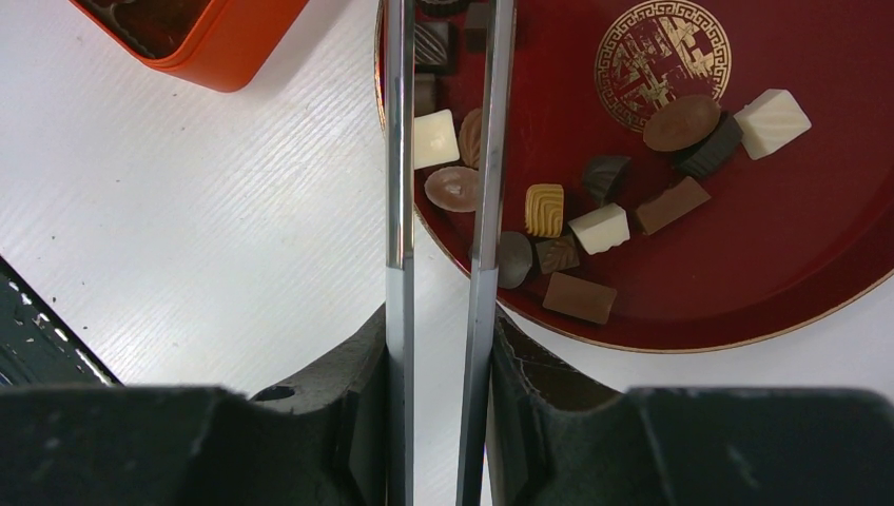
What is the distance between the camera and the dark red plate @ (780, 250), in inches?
9.8in.
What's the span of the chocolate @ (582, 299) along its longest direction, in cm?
3.6cm.
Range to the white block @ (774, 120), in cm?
22.5cm.
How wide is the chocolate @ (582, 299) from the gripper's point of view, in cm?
2.1cm.
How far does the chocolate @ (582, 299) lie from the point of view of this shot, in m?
0.249m.
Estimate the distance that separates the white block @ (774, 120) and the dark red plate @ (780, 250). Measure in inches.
2.8in.
